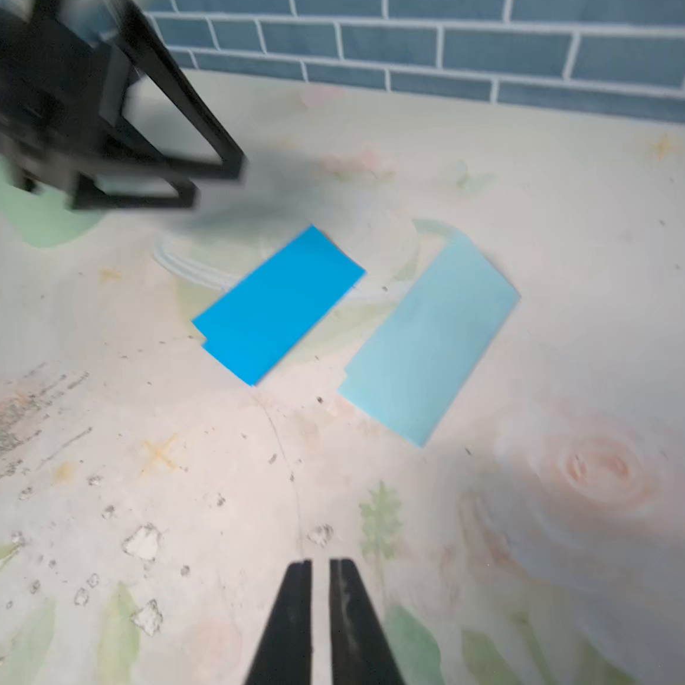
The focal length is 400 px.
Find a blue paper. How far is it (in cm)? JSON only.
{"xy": [409, 369], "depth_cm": 24.0}
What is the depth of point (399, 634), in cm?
17.9
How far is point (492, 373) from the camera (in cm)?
24.1
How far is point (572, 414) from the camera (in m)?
0.219
